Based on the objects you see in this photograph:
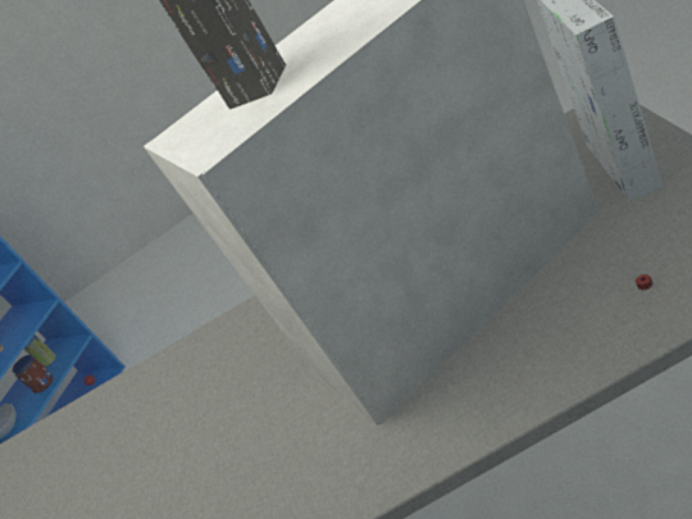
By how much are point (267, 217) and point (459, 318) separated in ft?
1.20

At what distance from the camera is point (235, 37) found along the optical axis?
0.87 m

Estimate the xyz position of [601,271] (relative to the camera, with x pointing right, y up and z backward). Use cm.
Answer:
(37.4, -1.7, -111.4)

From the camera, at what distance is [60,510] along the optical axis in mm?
1285

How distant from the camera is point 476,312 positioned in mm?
1129

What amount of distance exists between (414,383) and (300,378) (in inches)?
8.89

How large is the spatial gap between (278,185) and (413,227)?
215 millimetres

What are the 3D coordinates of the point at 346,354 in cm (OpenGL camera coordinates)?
(0.1, -12.7, -102.1)

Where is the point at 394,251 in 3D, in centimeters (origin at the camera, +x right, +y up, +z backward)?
(6.4, 1.0, -101.2)

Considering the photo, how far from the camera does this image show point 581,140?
1370 millimetres

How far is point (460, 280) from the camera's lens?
109.2 cm

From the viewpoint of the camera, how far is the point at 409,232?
101.6 cm

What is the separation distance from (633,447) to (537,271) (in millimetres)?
821

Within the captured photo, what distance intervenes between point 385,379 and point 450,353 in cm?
11.7

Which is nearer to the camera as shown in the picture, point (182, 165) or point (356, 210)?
point (182, 165)

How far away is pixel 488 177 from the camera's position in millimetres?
1063

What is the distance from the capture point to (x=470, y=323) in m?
1.13

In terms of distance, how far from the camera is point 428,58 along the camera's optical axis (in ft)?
3.12

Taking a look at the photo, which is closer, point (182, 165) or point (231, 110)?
point (182, 165)

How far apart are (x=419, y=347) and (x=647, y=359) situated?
303 mm
